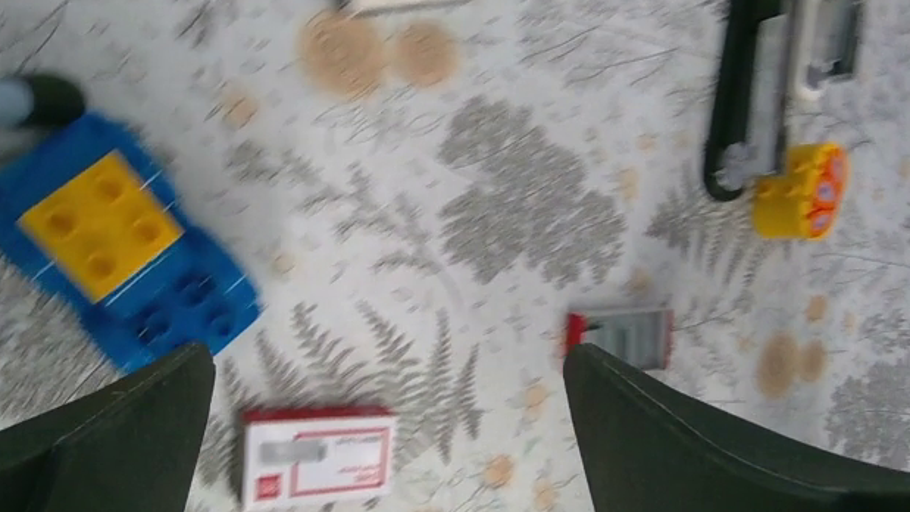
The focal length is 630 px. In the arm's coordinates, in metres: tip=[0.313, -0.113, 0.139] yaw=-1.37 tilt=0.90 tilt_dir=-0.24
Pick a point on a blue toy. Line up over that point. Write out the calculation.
Blue toy: at (84, 221)
Going straight down, the gripper lands at: (263, 296)
Gap right in the picture ≈ -0.062 m
Gap up in the picture ≈ 0.029 m
Picture right, in the arm's axes = (cos(yaw), sin(yaw)) = (cos(-1.37), sin(-1.37)) = (0.199, -0.980)
Picture up, in the arm's axes = (-sin(yaw), cos(yaw)) = (0.980, 0.199)
Move = gap right × picture right + gap up × picture up = -0.062 × (0.199, -0.980) + 0.029 × (0.980, 0.199) = (0.016, 0.067) m
Goal = tip + move = (0.313, -0.113) + (0.016, 0.067) = (0.329, -0.046) m
Length of the move = √(0.016² + 0.067²) = 0.069 m
Already lined up (within 0.02 m)? 0.069 ≥ 0.02, so no
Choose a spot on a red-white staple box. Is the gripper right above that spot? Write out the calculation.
Red-white staple box: at (318, 452)
Going straight down, the gripper lands at: (263, 296)
Gap right in the picture ≈ 0.024 m
Gap up in the picture ≈ -0.069 m
Picture right, in the arm's axes = (cos(yaw), sin(yaw)) = (cos(-1.37), sin(-1.37)) = (0.199, -0.980)
Picture up, in the arm's axes = (-sin(yaw), cos(yaw)) = (0.980, 0.199)
Move = gap right × picture right + gap up × picture up = 0.024 × (0.199, -0.980) + (-0.069) × (0.980, 0.199) = (-0.063, -0.037) m
Goal = tip + move = (0.313, -0.113) + (-0.063, -0.037) = (0.250, -0.150) m
Length of the move = √((-0.063)² + (-0.037)²) = 0.073 m
Lined up (within 0.02 m)? 0.073 ≥ 0.02, so no
